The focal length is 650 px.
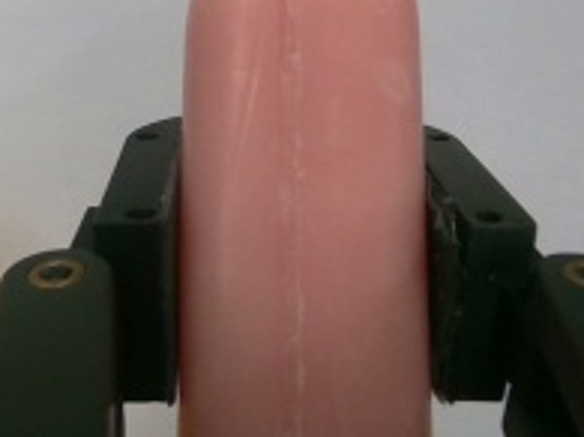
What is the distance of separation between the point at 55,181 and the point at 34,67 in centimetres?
4.9

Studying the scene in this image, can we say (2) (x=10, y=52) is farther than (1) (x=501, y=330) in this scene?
Yes

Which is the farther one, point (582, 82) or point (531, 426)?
point (582, 82)

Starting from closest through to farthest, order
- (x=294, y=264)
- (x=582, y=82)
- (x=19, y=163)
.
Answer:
(x=294, y=264), (x=19, y=163), (x=582, y=82)

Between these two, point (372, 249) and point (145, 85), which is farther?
point (145, 85)

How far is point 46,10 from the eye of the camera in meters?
0.254

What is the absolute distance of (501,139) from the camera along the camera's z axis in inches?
9.85

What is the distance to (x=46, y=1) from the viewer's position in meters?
0.255

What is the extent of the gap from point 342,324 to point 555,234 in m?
0.193

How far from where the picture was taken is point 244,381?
0.070 meters

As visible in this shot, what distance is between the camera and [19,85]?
24.4 centimetres

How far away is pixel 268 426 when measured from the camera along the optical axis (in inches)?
2.72

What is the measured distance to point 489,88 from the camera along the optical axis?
256mm

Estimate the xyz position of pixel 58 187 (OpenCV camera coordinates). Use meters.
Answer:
(-0.086, -0.012, 0.234)

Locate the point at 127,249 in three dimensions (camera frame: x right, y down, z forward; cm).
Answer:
(-1.9, 0.3, 7.2)

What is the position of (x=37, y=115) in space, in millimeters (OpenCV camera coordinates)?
(-98, -40, 241)

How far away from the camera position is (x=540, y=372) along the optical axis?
72 millimetres

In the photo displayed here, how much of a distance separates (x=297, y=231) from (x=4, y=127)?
205 millimetres

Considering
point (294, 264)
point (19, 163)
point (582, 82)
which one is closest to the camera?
point (294, 264)

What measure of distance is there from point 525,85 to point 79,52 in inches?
6.91

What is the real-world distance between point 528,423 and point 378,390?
18 mm

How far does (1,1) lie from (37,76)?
0.129 feet

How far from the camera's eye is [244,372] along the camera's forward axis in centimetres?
7.0
